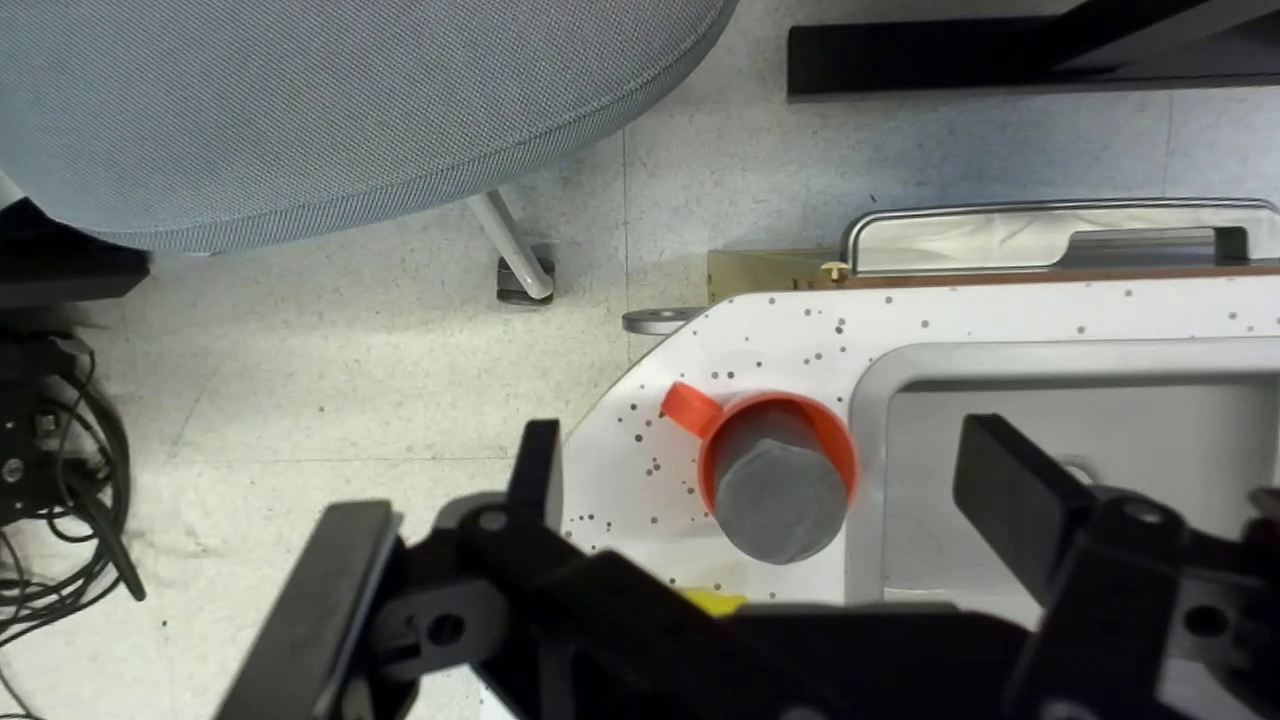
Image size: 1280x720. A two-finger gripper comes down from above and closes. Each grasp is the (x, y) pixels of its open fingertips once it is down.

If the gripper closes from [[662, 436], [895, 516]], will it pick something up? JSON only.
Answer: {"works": true}

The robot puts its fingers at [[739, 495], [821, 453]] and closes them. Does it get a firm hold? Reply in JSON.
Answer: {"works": false, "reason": "too_narrow"}

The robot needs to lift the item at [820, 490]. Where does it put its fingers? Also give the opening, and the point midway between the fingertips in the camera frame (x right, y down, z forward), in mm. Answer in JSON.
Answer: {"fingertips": [[690, 512], [872, 435]], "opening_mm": 69, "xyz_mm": [50, 40, 260]}

